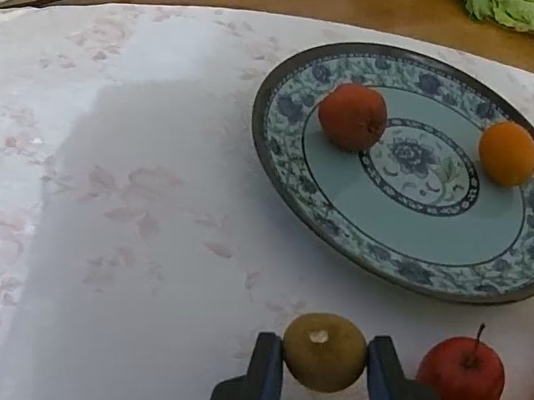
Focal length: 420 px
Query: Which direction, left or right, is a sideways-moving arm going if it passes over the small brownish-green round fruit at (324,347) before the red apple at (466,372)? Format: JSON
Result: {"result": "right"}
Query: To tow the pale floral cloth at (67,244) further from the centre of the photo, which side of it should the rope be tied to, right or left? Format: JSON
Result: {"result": "left"}
